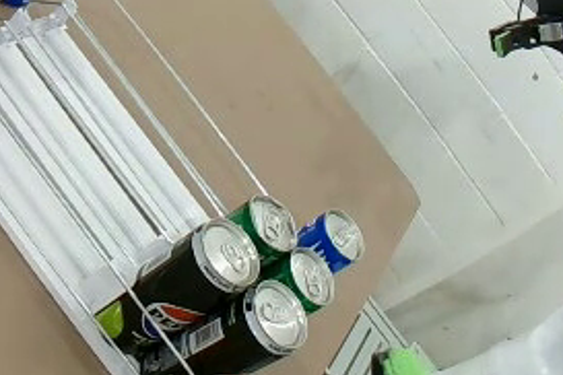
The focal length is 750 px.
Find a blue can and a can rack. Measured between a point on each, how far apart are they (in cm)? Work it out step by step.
Blue can: pixel (333, 235), depth ≈ 63.4 cm
Can rack: pixel (54, 145), depth ≈ 66.6 cm
Difference across the image ≈ 25.7 cm
Depth difference = 66.6 - 63.4 = 3.2 cm
Total distance = √(difference across the image² + depth difference²) = √(25.7² + 3.2²) = 25.9 cm
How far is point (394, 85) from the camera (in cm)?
207.9
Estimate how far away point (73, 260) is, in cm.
60.8
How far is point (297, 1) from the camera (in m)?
2.128
